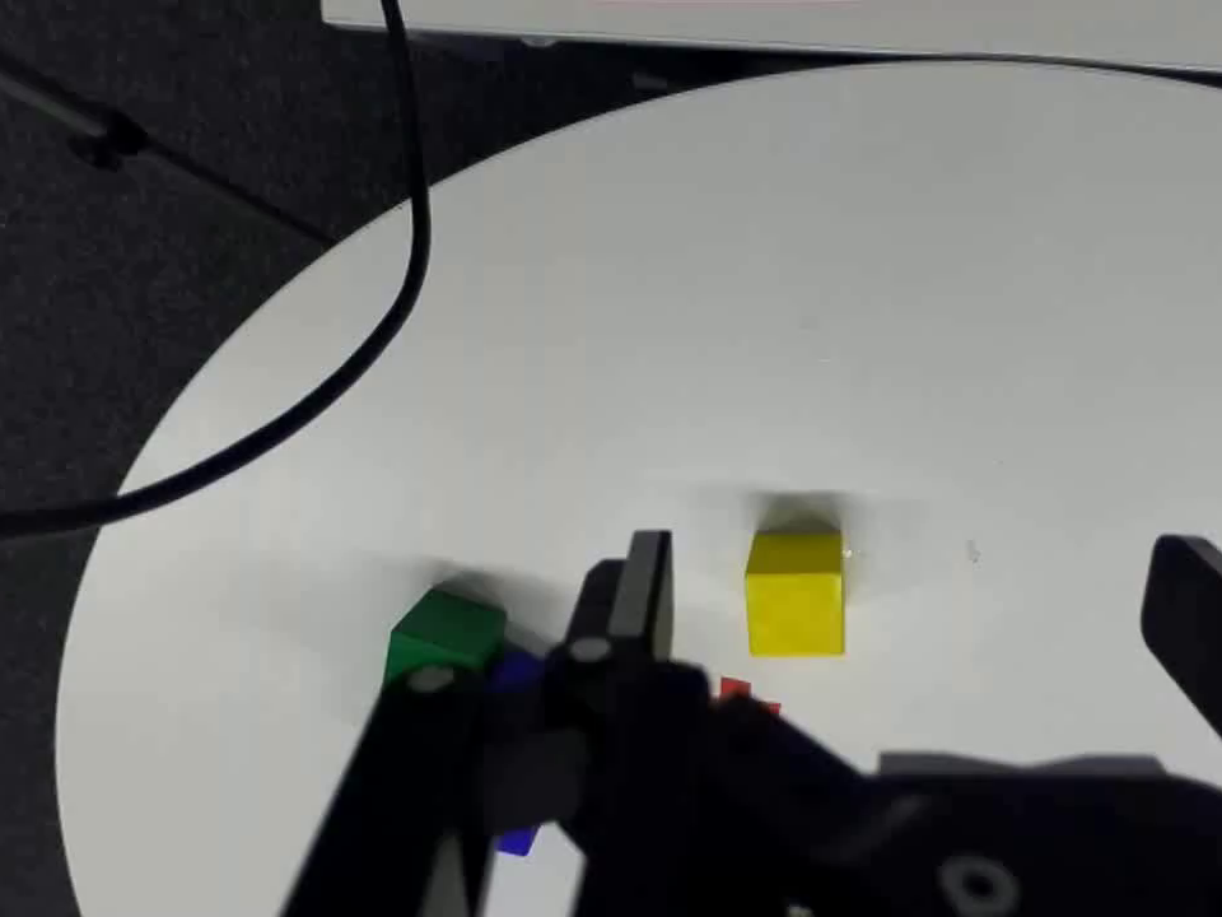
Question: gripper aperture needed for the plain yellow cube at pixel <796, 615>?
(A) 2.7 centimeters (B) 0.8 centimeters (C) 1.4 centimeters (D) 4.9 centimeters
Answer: D

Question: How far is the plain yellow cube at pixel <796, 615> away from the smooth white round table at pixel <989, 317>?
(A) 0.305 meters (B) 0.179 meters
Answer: B

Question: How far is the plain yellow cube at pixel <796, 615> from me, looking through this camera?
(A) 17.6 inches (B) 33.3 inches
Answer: A

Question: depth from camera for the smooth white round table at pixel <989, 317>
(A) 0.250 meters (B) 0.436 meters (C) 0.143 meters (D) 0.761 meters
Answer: B

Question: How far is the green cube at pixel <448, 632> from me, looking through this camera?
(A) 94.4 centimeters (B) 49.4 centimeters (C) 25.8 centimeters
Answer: B

